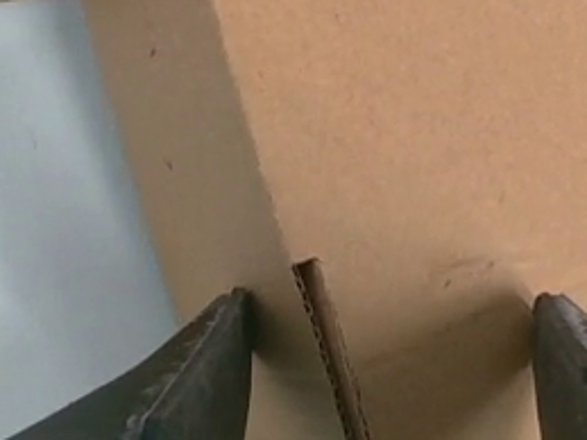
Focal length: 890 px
Which one's nearer, pixel (159, 193) or pixel (89, 409)? Use a full sentence.
When pixel (159, 193) and pixel (89, 409) are compared by distance to the camera, the closer is pixel (89, 409).
What's the distance to pixel (53, 189) from the camera position? Use a full sentence.
The camera depth at pixel (53, 189) is 7.3 inches.
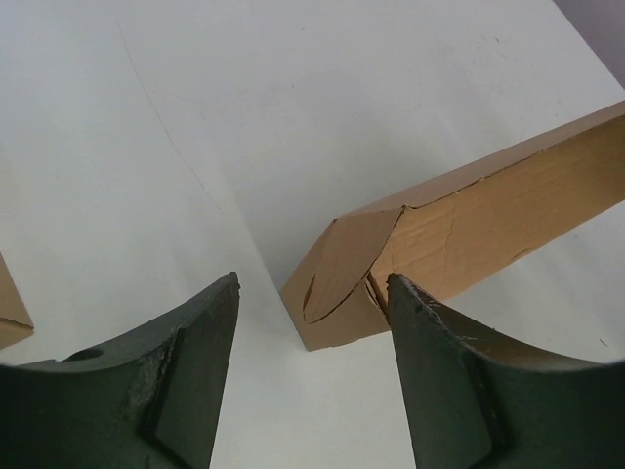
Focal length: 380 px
Which one's nearer, pixel (327, 38) or pixel (35, 252)? Use a full sentence.
When pixel (327, 38) and pixel (35, 252) are compared by distance to the camera, the closer is pixel (35, 252).
What's the distance to pixel (177, 354) from the camera position? Use a full sentence.
The camera depth at pixel (177, 354) is 3.4 inches.
